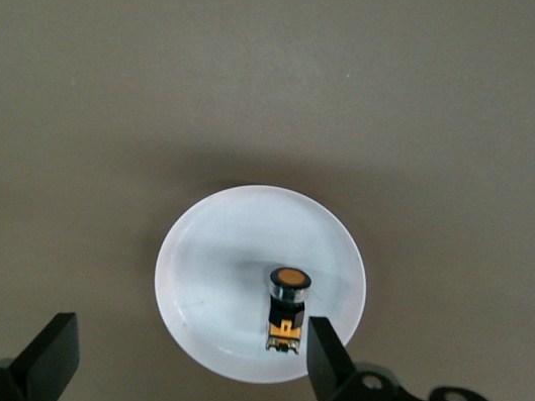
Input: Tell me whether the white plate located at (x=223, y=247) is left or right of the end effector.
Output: Horizontally, the white plate is offset from the gripper to the right.
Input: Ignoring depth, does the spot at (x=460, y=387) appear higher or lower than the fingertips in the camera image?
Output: The spot at (x=460, y=387) is lower in the camera image.
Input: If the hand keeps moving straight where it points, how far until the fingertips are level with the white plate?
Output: Counting only the direction the gripper points, the white plate is ahead of the jaw tips by 19.1cm.
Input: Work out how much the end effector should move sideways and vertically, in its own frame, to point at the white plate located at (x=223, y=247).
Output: The alignment correction needed for the white plate located at (x=223, y=247) in the gripper's own frame is 1.4cm right and 2.1cm down.
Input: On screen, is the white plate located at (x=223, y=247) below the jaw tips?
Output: No.
